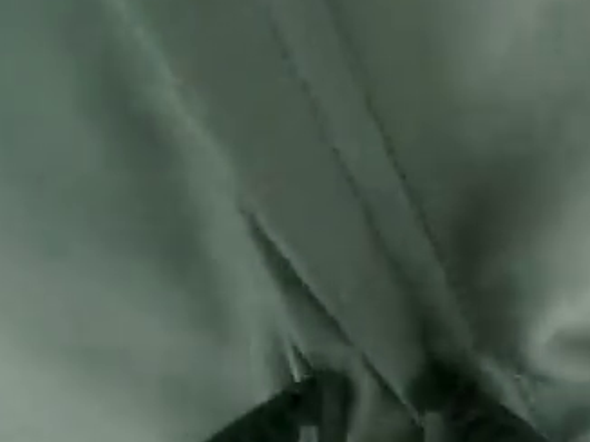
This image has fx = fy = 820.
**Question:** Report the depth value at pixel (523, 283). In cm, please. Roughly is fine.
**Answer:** Around 11 centimetres.

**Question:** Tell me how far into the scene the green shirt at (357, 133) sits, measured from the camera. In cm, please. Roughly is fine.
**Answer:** Around 11 centimetres.

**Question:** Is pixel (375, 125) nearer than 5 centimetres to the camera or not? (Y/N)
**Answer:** N.

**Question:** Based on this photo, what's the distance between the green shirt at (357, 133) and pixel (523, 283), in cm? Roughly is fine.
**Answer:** Around 3 centimetres.

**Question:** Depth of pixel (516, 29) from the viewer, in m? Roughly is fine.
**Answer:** Around 0.10 metres.

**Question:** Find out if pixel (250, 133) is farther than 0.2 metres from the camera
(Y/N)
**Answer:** N.

